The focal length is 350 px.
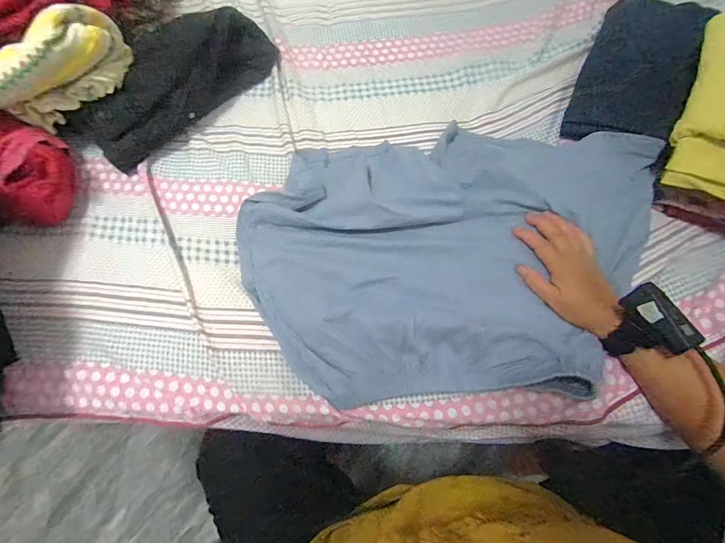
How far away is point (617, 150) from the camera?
1.495 ft

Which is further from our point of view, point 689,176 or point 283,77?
point 283,77

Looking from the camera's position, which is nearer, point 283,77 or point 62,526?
point 283,77

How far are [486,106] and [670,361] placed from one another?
15.89 inches

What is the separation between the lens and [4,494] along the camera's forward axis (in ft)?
2.632

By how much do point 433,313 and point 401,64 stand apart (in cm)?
41.4

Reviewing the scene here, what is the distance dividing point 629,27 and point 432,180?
373mm

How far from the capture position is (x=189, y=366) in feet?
1.327

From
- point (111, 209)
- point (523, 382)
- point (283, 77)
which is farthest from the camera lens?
point (283, 77)

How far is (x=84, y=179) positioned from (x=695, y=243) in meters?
0.794

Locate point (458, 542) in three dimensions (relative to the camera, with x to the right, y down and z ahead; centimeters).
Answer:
(7.9, 22.4, 28.9)

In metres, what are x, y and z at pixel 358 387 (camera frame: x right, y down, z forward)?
(-0.005, 0.126, 0.381)

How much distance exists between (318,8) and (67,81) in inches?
15.67

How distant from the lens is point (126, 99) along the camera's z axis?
1.562 ft

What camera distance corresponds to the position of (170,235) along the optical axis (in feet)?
1.507

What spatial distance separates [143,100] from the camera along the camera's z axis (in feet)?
1.547

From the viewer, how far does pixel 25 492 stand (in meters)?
0.814

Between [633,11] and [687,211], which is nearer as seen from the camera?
[687,211]

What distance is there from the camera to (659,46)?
45.5 cm

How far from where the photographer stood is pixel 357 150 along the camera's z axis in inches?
19.33

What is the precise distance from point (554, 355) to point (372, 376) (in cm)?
19.7

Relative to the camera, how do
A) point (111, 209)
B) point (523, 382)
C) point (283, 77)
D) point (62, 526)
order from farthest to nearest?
1. point (62, 526)
2. point (283, 77)
3. point (111, 209)
4. point (523, 382)

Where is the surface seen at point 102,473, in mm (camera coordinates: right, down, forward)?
(-603, 468, 813)
